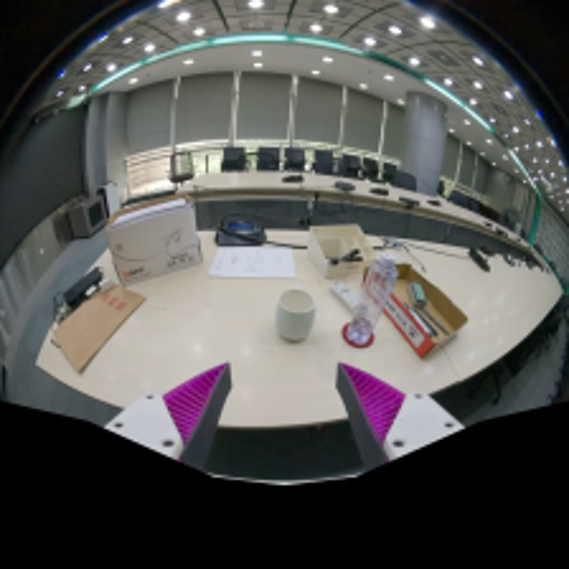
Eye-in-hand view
### I'd like the distance from the camera to the surface at x=280, y=224.
210.7 cm.

### Between the white cup and the surface at x=392, y=174, what's closest to the camera?
The white cup.

### How far is it from the surface at x=181, y=222 over to the surface at x=105, y=209?
393.5 cm.

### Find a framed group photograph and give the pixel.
This image doesn't seem to have a framed group photograph in it.

